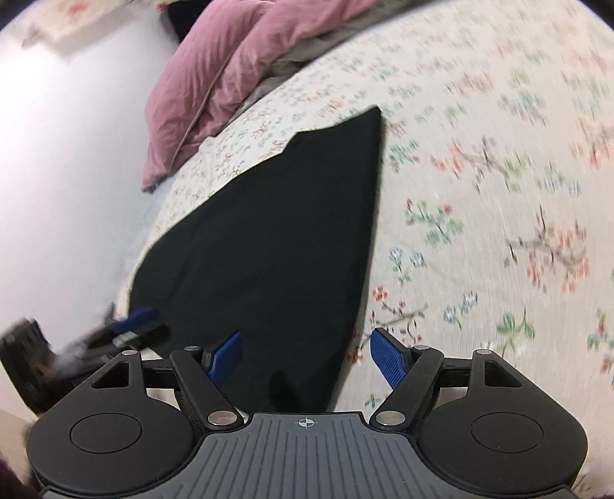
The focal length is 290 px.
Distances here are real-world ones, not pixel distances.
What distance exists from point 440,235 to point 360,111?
0.740ft

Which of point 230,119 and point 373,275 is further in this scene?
point 230,119

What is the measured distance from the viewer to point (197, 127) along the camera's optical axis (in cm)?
83.5

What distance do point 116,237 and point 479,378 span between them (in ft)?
5.411

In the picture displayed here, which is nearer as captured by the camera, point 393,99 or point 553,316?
point 553,316

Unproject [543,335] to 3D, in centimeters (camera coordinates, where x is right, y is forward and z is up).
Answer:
(11.7, 10.6, -3.4)

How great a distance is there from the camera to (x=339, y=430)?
0.053m

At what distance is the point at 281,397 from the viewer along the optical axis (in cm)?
19.2

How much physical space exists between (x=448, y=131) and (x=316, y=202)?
0.457 feet

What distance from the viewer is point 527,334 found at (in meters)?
0.113

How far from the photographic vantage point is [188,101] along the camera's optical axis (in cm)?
74.6

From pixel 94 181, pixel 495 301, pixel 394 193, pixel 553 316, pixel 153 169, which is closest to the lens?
pixel 553 316

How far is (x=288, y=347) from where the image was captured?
211 mm

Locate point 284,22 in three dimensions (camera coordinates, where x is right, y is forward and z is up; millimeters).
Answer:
(-61, 523, 606)

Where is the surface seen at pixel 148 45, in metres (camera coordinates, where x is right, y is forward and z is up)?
(-1.250, 1.475, 1.718)

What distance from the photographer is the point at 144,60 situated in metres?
1.462

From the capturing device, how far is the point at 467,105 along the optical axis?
0.209 m

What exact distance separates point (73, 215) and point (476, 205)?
168.2 cm

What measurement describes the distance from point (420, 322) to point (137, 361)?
146 mm

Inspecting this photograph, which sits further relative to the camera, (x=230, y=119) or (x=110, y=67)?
(x=110, y=67)

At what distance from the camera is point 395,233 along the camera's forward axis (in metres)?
0.202

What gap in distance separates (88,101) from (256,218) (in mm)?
1883

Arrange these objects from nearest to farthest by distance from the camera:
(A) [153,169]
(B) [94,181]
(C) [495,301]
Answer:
(C) [495,301], (A) [153,169], (B) [94,181]
